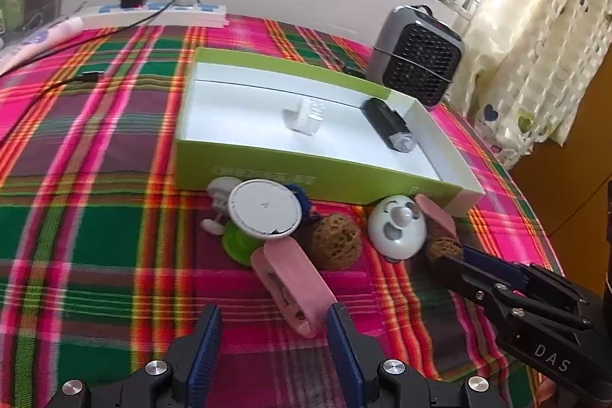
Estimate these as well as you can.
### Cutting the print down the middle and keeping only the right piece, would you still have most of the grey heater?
yes

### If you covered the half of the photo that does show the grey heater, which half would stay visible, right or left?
left

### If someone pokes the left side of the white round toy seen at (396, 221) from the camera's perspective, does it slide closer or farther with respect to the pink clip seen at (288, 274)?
farther

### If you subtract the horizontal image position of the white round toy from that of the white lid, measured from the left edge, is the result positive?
no

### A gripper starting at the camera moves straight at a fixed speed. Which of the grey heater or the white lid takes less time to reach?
the white lid

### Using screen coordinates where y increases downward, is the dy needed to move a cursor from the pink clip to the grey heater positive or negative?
negative

